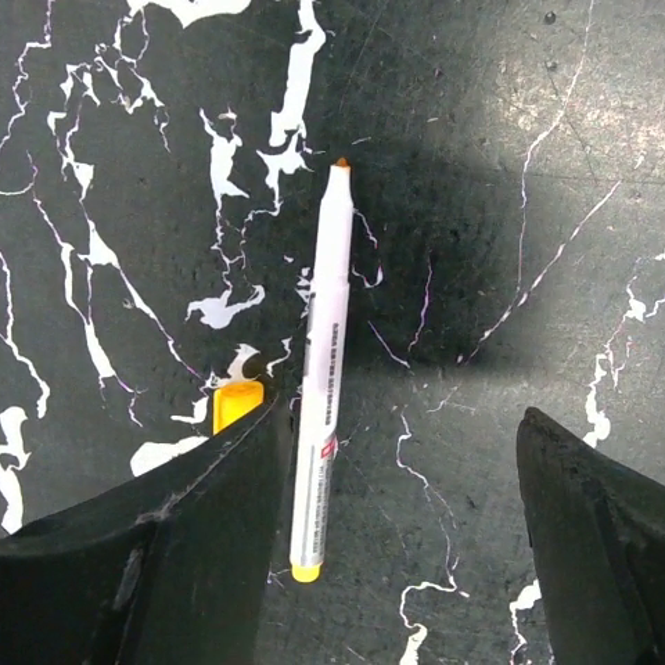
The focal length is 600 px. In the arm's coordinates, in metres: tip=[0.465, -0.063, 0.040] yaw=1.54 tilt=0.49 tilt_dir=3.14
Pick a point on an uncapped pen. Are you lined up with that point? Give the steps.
Uncapped pen: at (320, 388)
Spot straight below the gripper: (404, 375)
Error right in the image ≈ -0.023 m
Error up in the image ≈ -0.003 m
Image right, in the arm's axes = (cos(yaw), sin(yaw)) = (cos(1.54), sin(1.54)) = (0.031, 1.000)
Image up, in the arm's axes = (-sin(yaw), cos(yaw)) = (-1.000, 0.031)
Move = error right · image right + error up · image up = -0.023 · (0.031, 1.000) + (-0.003) · (-1.000, 0.031) = (0.002, -0.023) m
New position = tip + move = (0.465, -0.063) + (0.002, -0.023) = (0.467, -0.086) m
Distance to move = √(0.002² + (-0.023)²) = 0.023 m
Lined up (within 0.02 m)? 0.023 ≥ 0.02, so no
